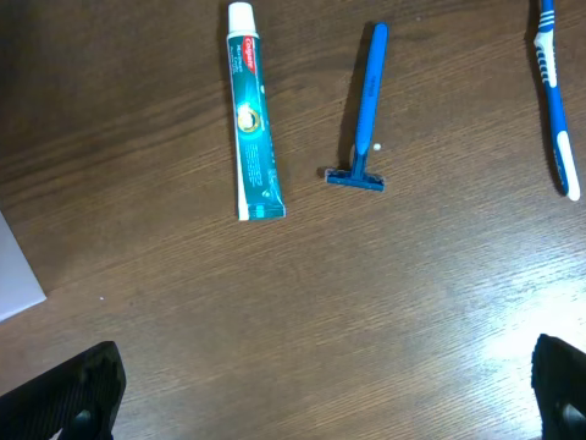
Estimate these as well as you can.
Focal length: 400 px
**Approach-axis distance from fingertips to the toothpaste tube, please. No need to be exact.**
around 19 centimetres

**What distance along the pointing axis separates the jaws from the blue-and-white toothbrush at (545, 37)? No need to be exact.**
around 23 centimetres

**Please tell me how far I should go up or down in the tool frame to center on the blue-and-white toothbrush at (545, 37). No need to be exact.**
up 7 centimetres

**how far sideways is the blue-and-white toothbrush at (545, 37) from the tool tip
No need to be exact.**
right 16 centimetres

